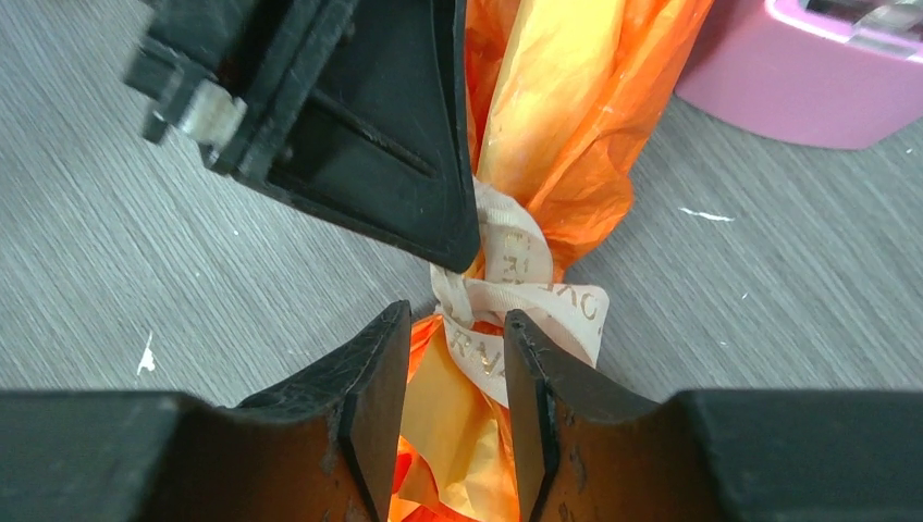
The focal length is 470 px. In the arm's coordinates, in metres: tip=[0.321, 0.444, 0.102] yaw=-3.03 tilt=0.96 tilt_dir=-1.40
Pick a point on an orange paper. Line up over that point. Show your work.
Orange paper: pixel (575, 62)
Going straight down, the gripper lands at: (457, 314)
Gap right in the picture ≈ 0.040 m
Gap up in the picture ≈ 0.083 m
Picture right, in the arm's axes = (cos(yaw), sin(yaw)) = (cos(-3.03), sin(-3.03)) = (-0.994, -0.111)
Picture up, in the arm's axes = (-sin(yaw), cos(yaw)) = (0.111, -0.994)
Move = gap right · picture right + gap up · picture up = 0.040 · (-0.994, -0.111) + 0.083 · (0.111, -0.994) = (-0.031, -0.087) m
Target = tip + move = (0.321, 0.444) + (-0.031, -0.087) = (0.290, 0.357) m
Distance to move = √((-0.031)² + (-0.087)²) = 0.092 m
Lined up before moving (within 0.02 m)? 0.092 ≥ 0.02, so no
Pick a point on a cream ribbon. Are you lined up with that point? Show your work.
Cream ribbon: pixel (565, 307)
Going straight down, the gripper lands at: (457, 314)
Gap right in the picture ≈ 0.037 m
Gap up in the picture ≈ 0.003 m
Picture right, in the arm's axes = (cos(yaw), sin(yaw)) = (cos(-3.03), sin(-3.03)) = (-0.994, -0.111)
Picture up, in the arm's axes = (-sin(yaw), cos(yaw)) = (0.111, -0.994)
Move = gap right · picture right + gap up · picture up = 0.037 · (-0.994, -0.111) + 0.003 · (0.111, -0.994) = (-0.036, -0.007) m
Target = tip + move = (0.321, 0.444) + (-0.036, -0.007) = (0.285, 0.437) m
Distance to move = √((-0.036)² + (-0.007)²) = 0.037 m
Lined up (within 0.02 m)? 0.037 ≥ 0.02, so no
